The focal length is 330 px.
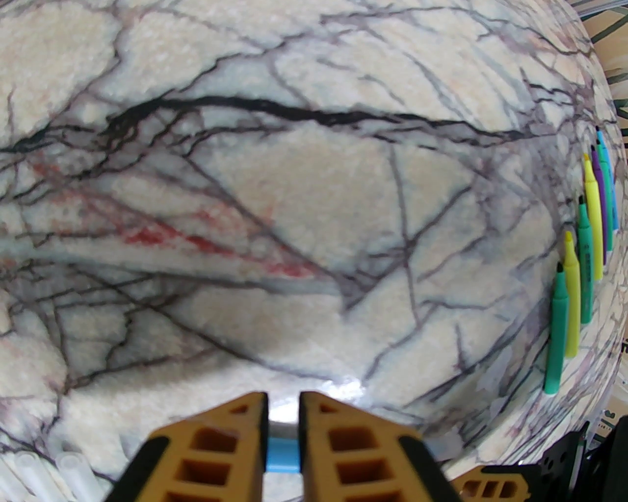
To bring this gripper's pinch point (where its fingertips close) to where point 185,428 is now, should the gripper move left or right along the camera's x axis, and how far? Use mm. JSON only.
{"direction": "left", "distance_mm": 18}

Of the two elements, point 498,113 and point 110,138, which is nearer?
point 110,138

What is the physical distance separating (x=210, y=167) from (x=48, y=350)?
0.09 m

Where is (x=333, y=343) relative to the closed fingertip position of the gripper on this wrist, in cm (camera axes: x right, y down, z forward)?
(2.4, -0.6, 2.9)

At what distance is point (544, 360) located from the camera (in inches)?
6.93

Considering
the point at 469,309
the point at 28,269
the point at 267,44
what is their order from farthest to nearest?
the point at 469,309 → the point at 267,44 → the point at 28,269

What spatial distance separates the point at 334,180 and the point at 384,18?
0.09 metres

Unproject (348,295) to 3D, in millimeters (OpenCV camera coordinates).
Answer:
(24, 21, 122)

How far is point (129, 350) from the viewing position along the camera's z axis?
100 mm

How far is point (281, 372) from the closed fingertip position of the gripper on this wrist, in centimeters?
2.5

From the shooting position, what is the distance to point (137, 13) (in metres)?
0.09

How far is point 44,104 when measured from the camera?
0.09 meters

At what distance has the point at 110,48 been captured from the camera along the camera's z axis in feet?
0.30

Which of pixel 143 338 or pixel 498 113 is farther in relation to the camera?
pixel 498 113

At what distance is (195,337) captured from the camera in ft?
0.35

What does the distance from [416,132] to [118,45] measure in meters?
0.13

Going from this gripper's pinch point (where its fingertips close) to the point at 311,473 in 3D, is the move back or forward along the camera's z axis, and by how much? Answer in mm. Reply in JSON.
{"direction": "back", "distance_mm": 34}

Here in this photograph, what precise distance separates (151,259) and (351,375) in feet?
0.29

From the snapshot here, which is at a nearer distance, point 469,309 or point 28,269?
point 28,269

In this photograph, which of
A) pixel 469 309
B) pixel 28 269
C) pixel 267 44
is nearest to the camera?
pixel 28 269

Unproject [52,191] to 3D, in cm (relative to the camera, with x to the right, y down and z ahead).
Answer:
(-8.0, -1.7, 9.0)

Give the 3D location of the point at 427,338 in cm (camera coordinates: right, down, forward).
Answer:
(6.5, 4.5, 13.4)

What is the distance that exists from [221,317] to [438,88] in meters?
0.14

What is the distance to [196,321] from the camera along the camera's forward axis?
10.6 cm

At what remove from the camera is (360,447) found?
6.9cm

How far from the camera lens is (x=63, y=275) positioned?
9.3 centimetres

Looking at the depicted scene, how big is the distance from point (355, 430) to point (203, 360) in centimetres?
6.1
